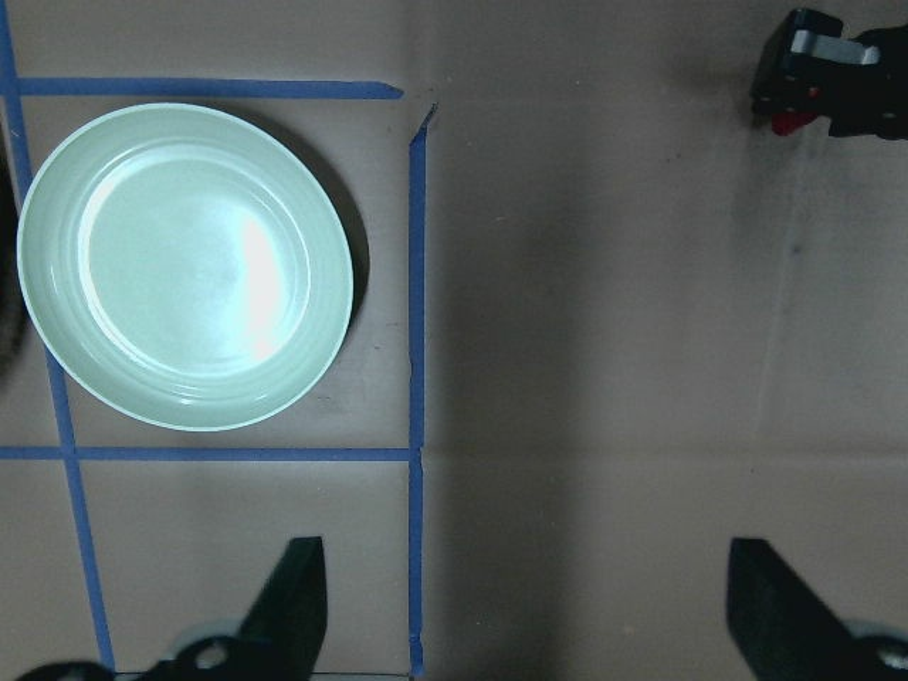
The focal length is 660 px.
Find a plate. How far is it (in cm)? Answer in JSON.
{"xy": [187, 273], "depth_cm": 41.8}
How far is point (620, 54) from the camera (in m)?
0.393
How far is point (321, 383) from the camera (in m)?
0.446
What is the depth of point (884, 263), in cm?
43.2
